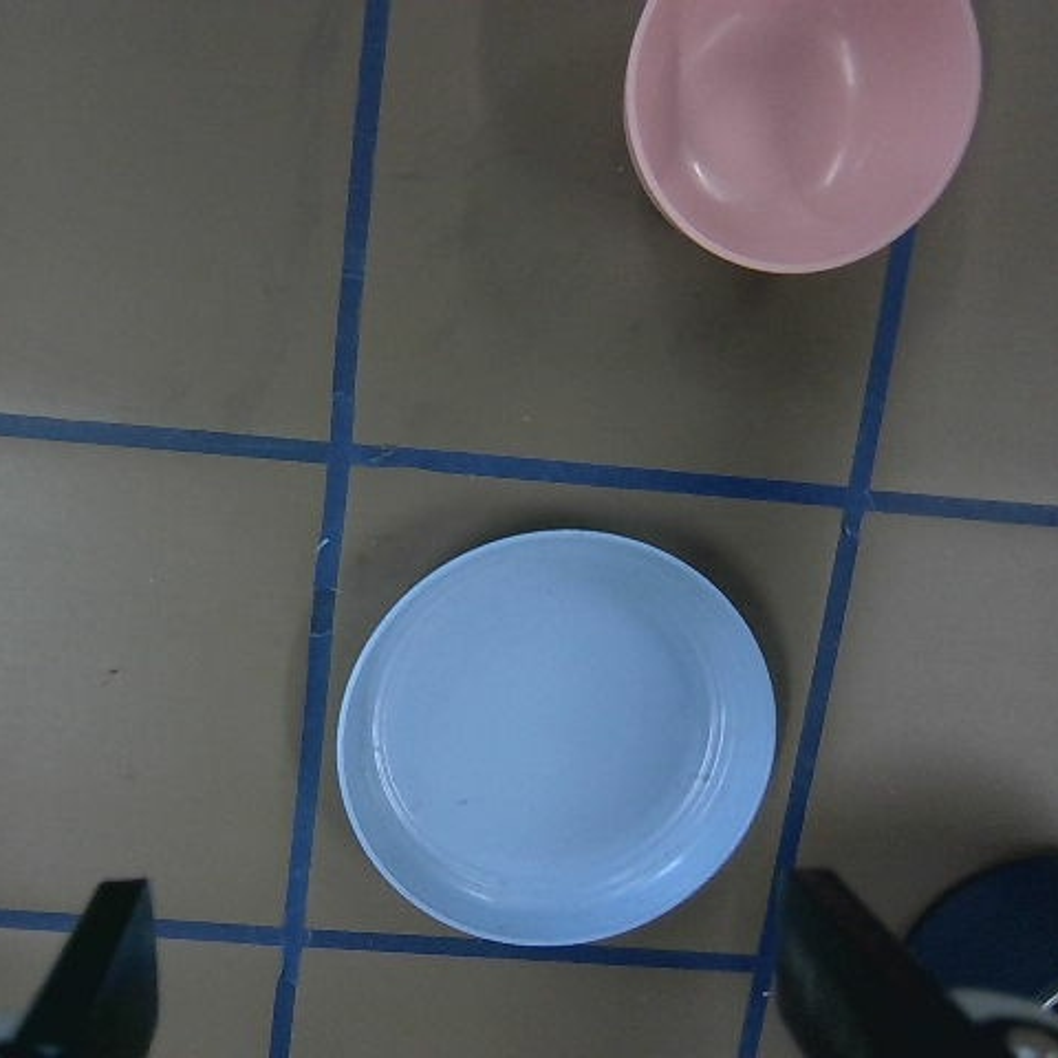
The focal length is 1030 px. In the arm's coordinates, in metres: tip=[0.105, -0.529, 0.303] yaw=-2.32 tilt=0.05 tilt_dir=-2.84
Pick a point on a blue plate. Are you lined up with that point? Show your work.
Blue plate: pixel (558, 717)
Spot straight below the gripper: (382, 564)
Offset right in the image ≈ 0.082 m
Offset up in the image ≈ -0.077 m
Image right, in the arm's axes = (cos(yaw), sin(yaw)) = (cos(-2.32), sin(-2.32)) = (-0.681, -0.732)
Image up, in the arm's axes = (-sin(yaw), cos(yaw)) = (0.732, -0.681)
Move = offset right · image right + offset up · image up = 0.082 · (-0.681, -0.732) + (-0.077) · (0.732, -0.681) = (-0.112, -0.008) m
Target = tip + move = (0.105, -0.529) + (-0.112, -0.008) = (-0.007, -0.537) m
Length of the move = √((-0.112)² + (-0.008)²) = 0.112 m
Lined up (within 0.02 m)? 0.112 ≥ 0.02, so no
